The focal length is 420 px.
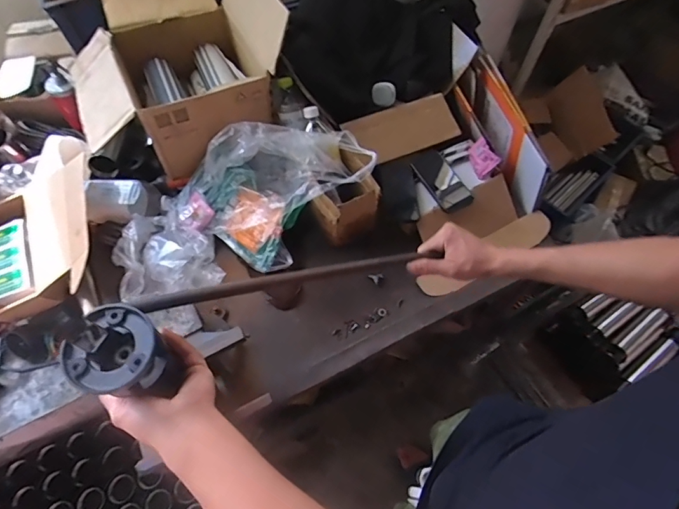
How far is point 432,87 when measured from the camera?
3.580 feet

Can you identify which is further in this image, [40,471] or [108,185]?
[40,471]

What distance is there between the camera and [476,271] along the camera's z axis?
0.59m

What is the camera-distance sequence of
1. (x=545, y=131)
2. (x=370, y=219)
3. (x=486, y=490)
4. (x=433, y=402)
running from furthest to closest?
1. (x=545, y=131)
2. (x=433, y=402)
3. (x=370, y=219)
4. (x=486, y=490)

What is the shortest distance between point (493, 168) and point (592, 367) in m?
0.82

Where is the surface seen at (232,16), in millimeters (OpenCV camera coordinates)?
(-245, -548, 965)

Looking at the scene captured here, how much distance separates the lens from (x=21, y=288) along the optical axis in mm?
900

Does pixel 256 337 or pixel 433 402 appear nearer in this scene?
pixel 256 337

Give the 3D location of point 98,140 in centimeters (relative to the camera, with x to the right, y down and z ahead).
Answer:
(-48.2, -22.8, 83.8)

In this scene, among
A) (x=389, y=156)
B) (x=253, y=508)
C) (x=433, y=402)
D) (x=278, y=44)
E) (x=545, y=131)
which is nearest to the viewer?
(x=253, y=508)

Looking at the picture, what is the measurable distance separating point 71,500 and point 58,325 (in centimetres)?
54.4

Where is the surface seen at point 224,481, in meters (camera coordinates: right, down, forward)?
(-0.095, 0.188, 0.348)

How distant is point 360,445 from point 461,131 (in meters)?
1.07

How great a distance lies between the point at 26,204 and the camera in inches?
37.66

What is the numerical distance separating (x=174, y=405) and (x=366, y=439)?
3.942ft

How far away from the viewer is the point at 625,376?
51.20 inches

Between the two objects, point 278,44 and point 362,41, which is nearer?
point 278,44

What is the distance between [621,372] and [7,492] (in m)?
1.79

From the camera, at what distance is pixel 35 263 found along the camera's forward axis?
904 millimetres

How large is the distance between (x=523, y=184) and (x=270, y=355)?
73.6 centimetres

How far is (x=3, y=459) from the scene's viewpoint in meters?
1.23

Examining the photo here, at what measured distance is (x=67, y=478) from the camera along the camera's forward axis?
1.13 metres

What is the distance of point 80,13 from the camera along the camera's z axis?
38.22 inches
